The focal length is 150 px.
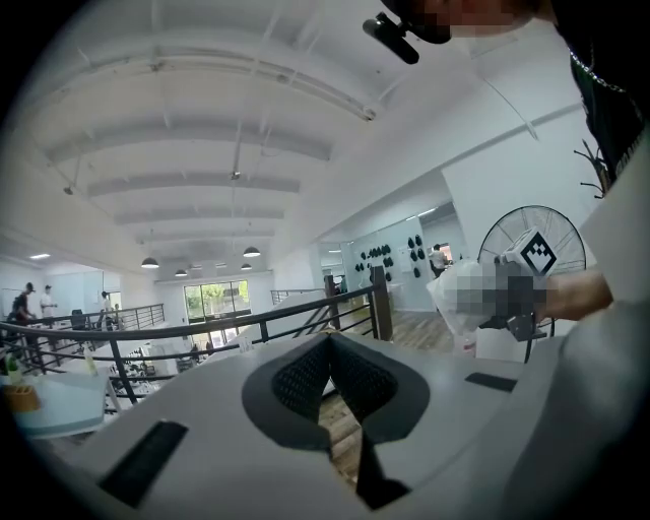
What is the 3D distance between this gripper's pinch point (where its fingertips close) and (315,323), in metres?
1.541

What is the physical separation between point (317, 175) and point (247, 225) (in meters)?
3.543

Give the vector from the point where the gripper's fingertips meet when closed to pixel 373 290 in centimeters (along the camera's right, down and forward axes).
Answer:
(64.1, 39.2, 194.9)

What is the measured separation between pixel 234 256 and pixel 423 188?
23.322ft

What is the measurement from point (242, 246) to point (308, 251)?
12.782 ft

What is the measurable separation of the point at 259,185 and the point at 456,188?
3829 mm

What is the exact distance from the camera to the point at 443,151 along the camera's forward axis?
1166 millimetres

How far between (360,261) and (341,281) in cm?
94.4

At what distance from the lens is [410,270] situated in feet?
11.699

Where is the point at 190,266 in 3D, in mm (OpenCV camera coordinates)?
(-5708, 325, 5232)

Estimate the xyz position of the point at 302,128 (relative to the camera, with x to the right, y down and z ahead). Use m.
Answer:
(-0.403, -2.173, 2.093)

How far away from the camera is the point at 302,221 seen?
13.184 ft

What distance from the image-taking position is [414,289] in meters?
3.507

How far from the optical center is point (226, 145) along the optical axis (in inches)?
81.92

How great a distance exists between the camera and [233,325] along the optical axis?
1.099 m

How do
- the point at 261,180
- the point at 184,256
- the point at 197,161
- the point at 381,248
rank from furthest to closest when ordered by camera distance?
the point at 184,256 > the point at 381,248 > the point at 261,180 > the point at 197,161

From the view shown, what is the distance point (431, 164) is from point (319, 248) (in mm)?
3724

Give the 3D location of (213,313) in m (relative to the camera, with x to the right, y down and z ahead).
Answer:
(-5.014, 2.432, 5.762)

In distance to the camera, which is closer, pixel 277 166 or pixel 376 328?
pixel 376 328

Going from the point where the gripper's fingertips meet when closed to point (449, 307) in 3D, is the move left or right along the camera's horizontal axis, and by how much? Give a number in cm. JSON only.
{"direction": "right", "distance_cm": 19.0}

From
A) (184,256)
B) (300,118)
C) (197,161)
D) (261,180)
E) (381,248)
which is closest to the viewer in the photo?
(300,118)

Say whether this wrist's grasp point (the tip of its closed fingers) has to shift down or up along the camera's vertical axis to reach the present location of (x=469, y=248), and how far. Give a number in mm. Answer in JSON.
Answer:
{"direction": "up", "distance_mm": 157}

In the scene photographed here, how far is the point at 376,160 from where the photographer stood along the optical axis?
1.935 meters

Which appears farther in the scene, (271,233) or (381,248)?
(271,233)

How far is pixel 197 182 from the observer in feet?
8.507

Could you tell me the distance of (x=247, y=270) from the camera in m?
6.506

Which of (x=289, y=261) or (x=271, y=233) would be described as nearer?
(x=289, y=261)
